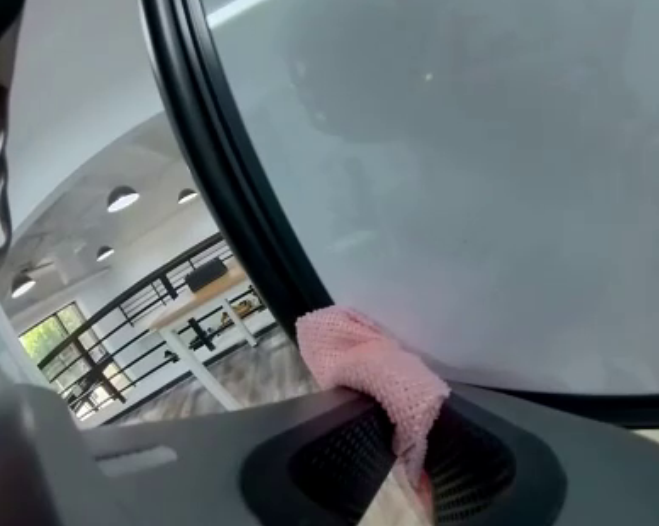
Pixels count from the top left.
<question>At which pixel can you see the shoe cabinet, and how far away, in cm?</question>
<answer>I can't see the shoe cabinet here.</answer>
<question>distance camera the pink cloth
A rough figure will do.</question>
<answer>10 centimetres</answer>
